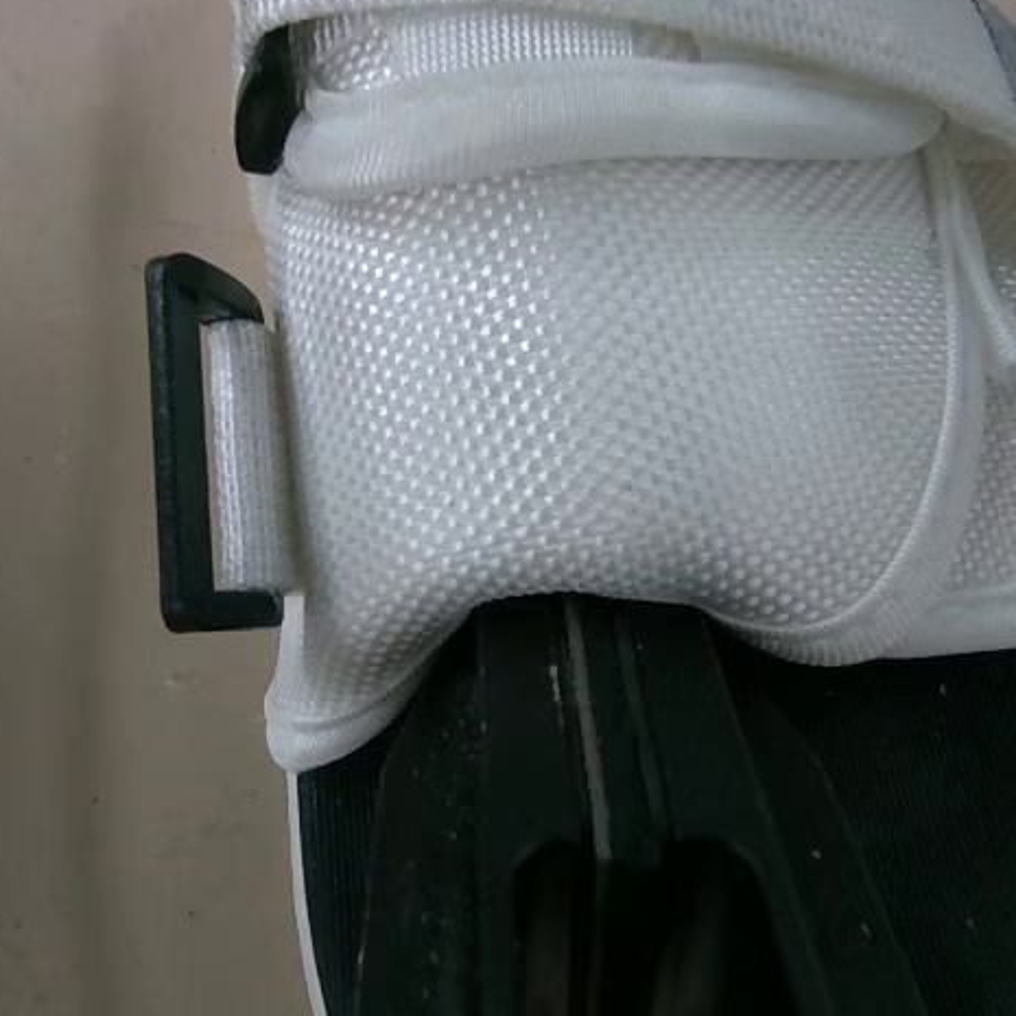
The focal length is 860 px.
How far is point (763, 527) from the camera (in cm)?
6.8
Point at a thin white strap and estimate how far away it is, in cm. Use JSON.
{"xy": [256, 558], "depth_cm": 7.2}
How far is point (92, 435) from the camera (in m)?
0.118
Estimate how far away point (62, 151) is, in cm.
13.8
